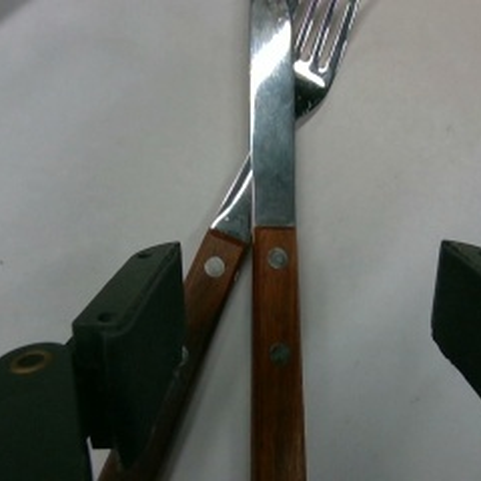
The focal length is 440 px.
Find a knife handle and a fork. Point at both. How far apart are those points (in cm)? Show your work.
Knife handle: pixel (277, 443), depth ≈ 12.1 cm
Fork: pixel (213, 273), depth ≈ 12.7 cm
Difference across the image ≈ 5.1 cm
Depth difference = 12.7 − 12.1 = 0.6 cm
Total distance = √(difference across the image² + depth difference²) = √(5.1² + 0.6²) = 5.1 cm
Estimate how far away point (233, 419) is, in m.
0.129
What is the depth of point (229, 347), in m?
0.132
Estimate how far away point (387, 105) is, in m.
0.148
